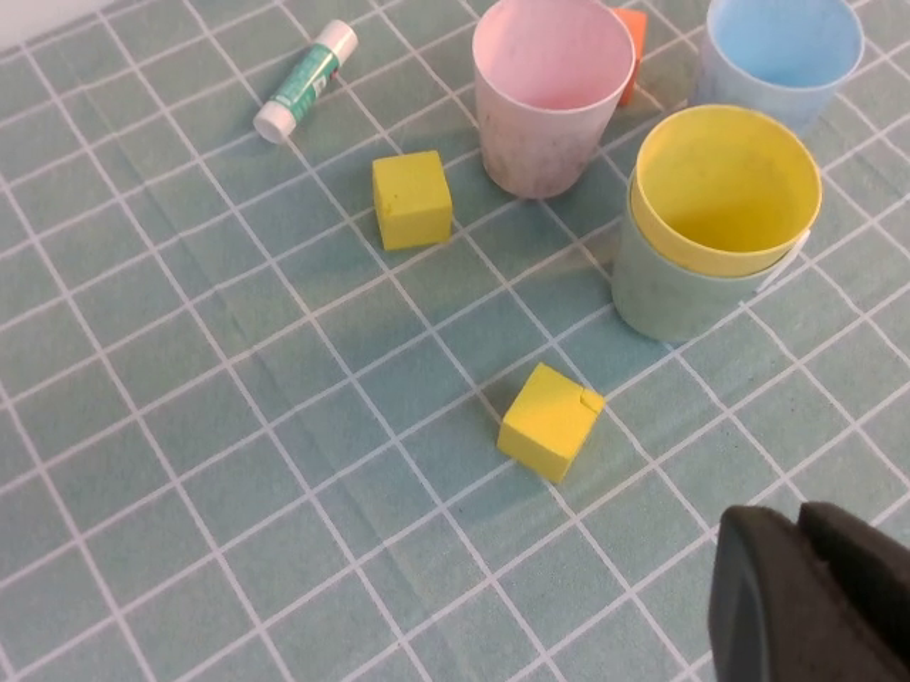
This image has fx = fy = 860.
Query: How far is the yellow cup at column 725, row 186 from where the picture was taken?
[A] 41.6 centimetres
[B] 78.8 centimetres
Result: A
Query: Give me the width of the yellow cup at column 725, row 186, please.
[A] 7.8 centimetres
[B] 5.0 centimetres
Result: A
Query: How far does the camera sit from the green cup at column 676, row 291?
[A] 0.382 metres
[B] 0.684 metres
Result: A
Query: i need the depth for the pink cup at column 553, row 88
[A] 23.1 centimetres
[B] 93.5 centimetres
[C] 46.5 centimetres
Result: C
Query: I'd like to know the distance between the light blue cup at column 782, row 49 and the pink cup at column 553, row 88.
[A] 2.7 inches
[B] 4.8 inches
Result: B
